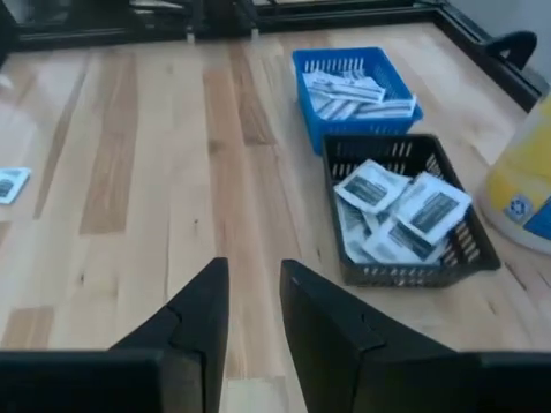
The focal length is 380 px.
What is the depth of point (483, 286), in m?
0.309
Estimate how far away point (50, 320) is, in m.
0.303
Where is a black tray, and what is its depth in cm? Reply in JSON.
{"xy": [409, 154], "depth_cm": 36.8}
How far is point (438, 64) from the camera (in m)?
0.550
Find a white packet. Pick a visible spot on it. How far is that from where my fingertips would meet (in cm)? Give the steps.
Where the fingertips would meet: at (257, 275), depth ≈ 10.9 cm
White packet: at (432, 209), depth ≈ 31.3 cm
Ahead = object depth - fingertip depth = 31.3 - 10.9 = 20.4 cm
Right of the fingertips ≈ 16.7 cm
Down from the fingertips ≈ -2.0 cm
Straight-line distance = sqrt(ahead^2 + right^2 + down^2) = sqrt(20.4^2 + 16.7^2 + (-2.0)^2) = 26.4 cm
